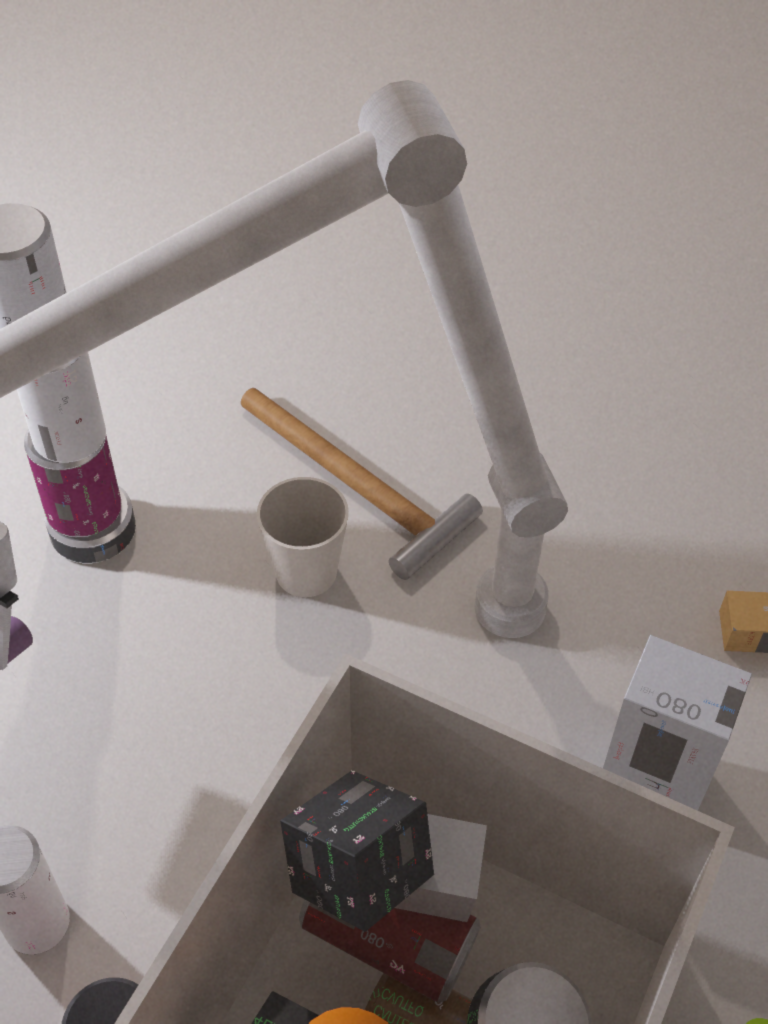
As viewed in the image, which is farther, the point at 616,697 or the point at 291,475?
the point at 291,475

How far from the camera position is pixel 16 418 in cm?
142.0

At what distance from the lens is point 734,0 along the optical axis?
1.934 meters

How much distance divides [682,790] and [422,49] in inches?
46.11

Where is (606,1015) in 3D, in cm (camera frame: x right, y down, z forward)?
(17.4, 39.3, 104.0)

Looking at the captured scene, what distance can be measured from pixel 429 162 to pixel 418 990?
580 millimetres

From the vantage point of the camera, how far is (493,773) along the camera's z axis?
3.271ft

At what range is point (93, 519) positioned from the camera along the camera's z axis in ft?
4.136

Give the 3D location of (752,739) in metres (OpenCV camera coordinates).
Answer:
(0.330, 0.204, 1.193)

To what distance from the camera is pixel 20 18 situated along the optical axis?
1.886 metres

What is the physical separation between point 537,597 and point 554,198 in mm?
628

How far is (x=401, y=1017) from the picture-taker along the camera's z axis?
0.971 meters

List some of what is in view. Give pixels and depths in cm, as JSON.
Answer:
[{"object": "cube", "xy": [450, 870], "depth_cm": 92.5}, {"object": "cup", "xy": [303, 525], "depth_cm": 129.2}]

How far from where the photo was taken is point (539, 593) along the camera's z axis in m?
1.246

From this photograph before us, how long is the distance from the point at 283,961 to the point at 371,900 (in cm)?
22.8

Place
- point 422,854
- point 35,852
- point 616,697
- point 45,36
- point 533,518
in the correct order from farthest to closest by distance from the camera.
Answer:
point 45,36 → point 616,697 → point 533,518 → point 35,852 → point 422,854

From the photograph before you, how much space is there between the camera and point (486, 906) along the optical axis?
3.585ft

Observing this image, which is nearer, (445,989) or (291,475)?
(445,989)
